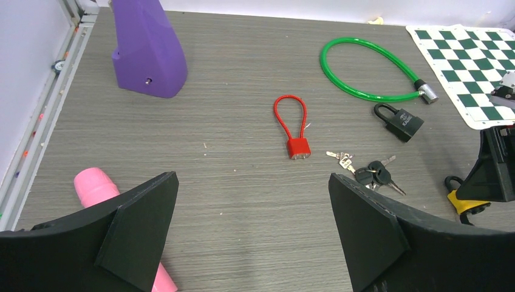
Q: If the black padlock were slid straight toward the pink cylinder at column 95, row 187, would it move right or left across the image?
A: left
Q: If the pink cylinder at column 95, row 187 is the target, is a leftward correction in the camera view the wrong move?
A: no
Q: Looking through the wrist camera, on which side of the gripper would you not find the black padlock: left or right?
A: left
